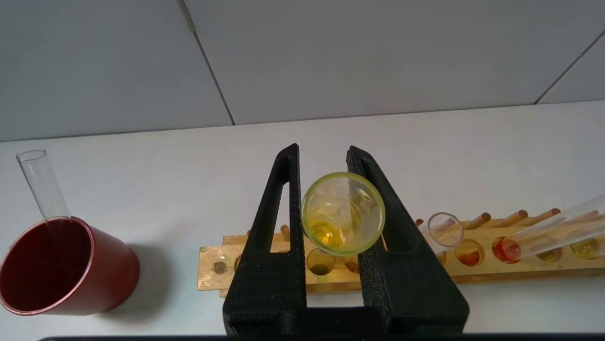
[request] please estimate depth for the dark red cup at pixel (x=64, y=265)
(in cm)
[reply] 31.8 centimetres
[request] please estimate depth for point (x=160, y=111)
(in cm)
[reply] 40.1 centimetres
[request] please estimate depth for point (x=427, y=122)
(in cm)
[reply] 41.9 centimetres
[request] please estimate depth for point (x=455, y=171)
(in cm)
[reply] 38.4 centimetres
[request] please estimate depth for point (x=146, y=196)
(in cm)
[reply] 39.2 centimetres
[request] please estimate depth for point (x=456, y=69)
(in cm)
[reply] 35.6 centimetres
